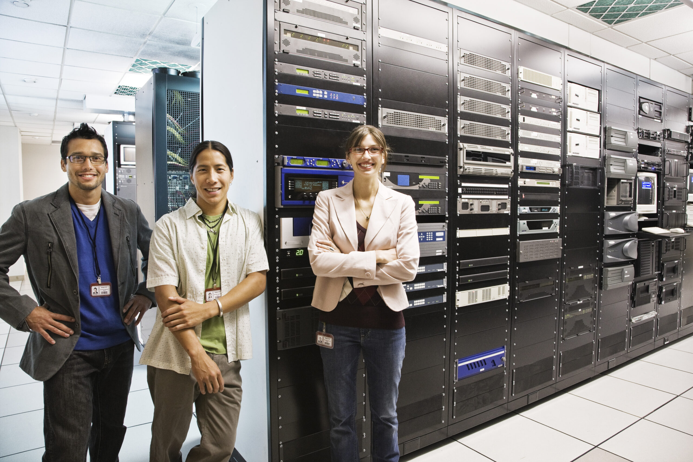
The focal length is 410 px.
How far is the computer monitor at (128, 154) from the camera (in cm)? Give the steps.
Edges: (127, 144), (127, 164)
Real span ≈ 28.8 cm
Span in the image = 164 - 144 = 20 px
Distance from the camera = focal length * real span / span in the image = 410 * 28.8 / 20 = 590.4 cm
